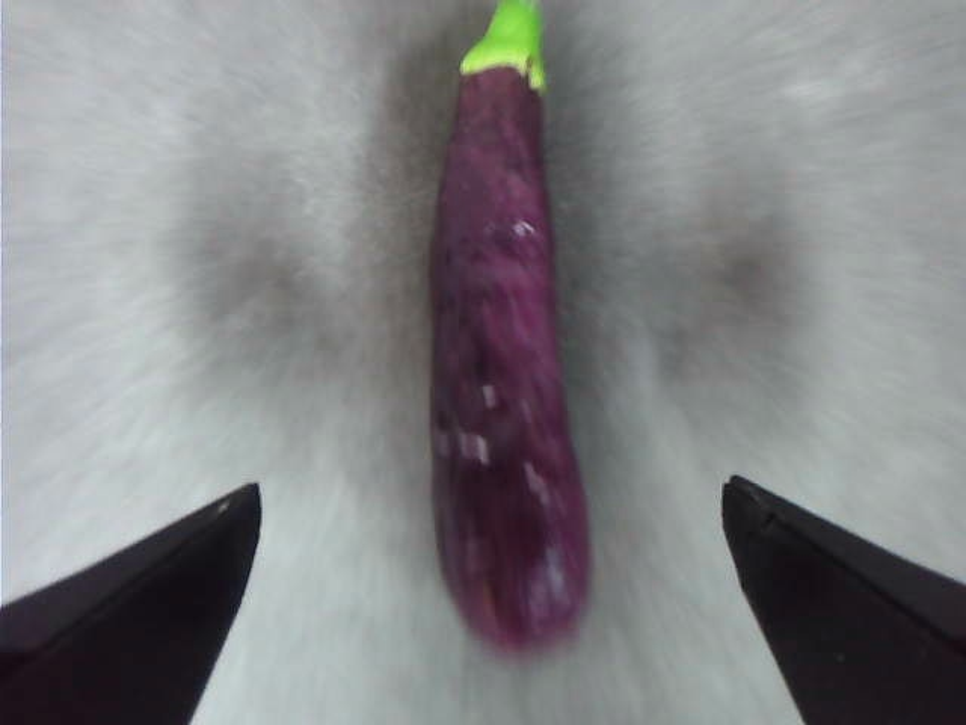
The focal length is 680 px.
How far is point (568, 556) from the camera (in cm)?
17.4
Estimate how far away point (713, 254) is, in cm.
21.4
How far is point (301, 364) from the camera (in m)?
0.217
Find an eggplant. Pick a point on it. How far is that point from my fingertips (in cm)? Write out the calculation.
Where the fingertips would meet: at (494, 502), depth ≈ 13.3 cm
Eggplant: at (498, 393), depth ≈ 17.4 cm
Ahead = object depth - fingertip depth = 17.4 - 13.3 = 4.1 cm
Right of the fingertips ≈ 0.1 cm
Down from the fingertips ≈ -1.9 cm
Distance = √(ahead² + right² + down²) = √(4.1² + 0.1² + (-1.9)²) = 4.5 cm
